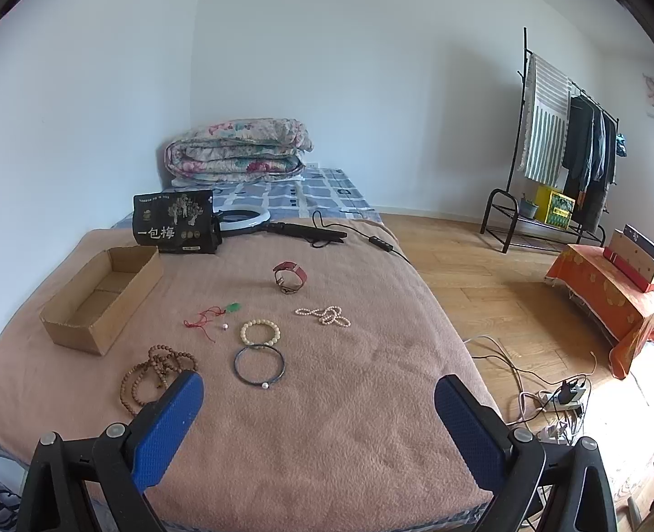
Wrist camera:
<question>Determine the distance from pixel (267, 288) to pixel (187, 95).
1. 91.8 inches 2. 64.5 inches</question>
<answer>2</answer>
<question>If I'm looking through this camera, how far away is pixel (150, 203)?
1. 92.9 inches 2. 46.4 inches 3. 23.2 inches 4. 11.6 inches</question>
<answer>3</answer>
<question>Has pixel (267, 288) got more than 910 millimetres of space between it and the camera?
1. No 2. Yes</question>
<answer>1</answer>
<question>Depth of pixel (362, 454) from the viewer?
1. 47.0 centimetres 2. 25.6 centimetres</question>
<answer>2</answer>
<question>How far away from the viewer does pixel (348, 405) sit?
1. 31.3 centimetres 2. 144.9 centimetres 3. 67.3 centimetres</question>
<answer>1</answer>
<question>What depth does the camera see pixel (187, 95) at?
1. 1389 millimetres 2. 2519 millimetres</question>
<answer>1</answer>
